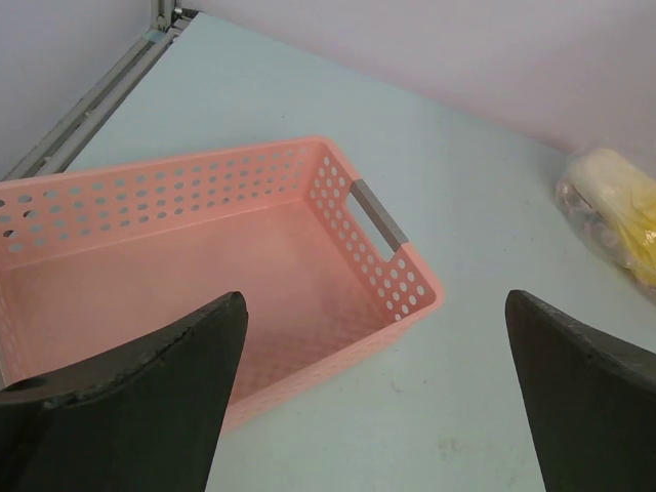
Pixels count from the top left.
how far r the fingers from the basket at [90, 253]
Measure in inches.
The distance from the fingertips to the basket at [90, 253] is 12.7 in.
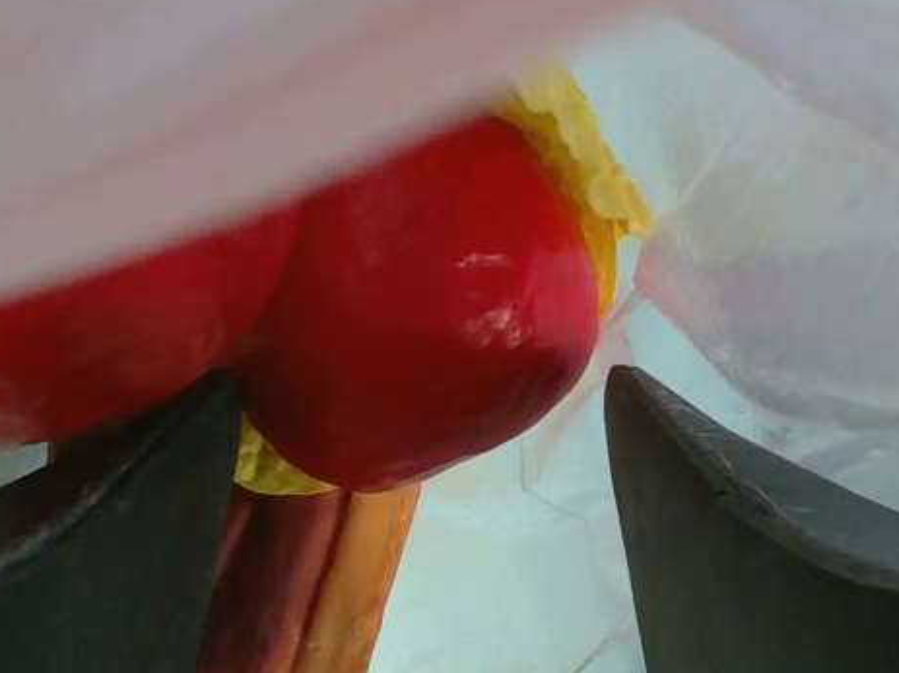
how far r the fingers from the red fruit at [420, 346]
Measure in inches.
The distance from the fingertips to the red fruit at [420, 346] is 0.8 in.
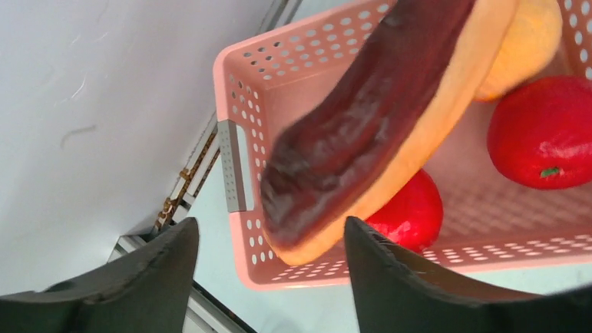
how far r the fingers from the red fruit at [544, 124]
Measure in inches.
The distance from the fingertips to the red fruit at [544, 124] is 7.9 in.
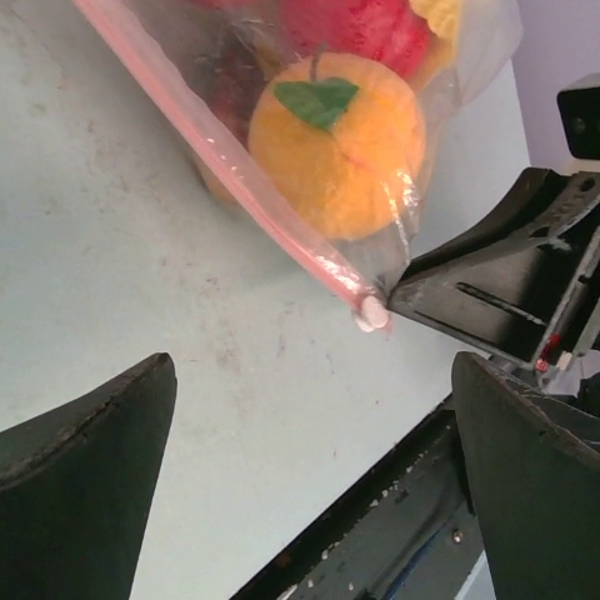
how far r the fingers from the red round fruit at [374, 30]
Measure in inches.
The distance from the fingertips to the red round fruit at [374, 30] is 5.7 in.
